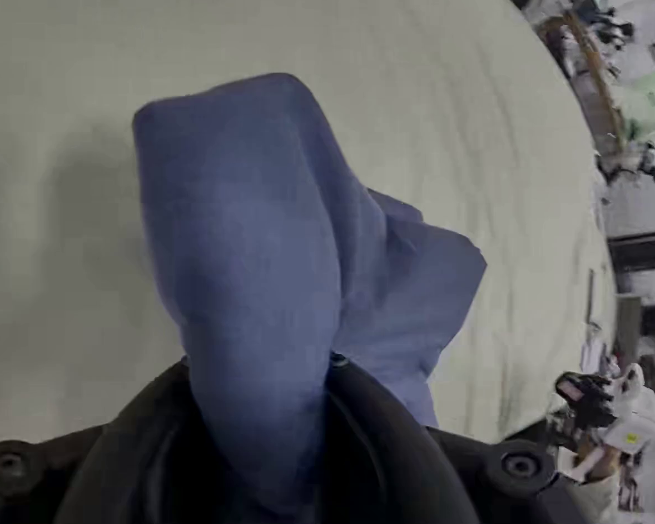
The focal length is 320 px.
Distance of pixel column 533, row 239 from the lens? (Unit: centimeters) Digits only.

48.1

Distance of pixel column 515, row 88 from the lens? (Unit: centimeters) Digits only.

50.5

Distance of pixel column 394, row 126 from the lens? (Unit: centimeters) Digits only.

26.5

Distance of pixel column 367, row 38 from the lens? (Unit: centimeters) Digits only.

25.3

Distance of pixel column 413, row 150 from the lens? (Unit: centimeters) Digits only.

27.9

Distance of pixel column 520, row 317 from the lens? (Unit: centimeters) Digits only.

44.6

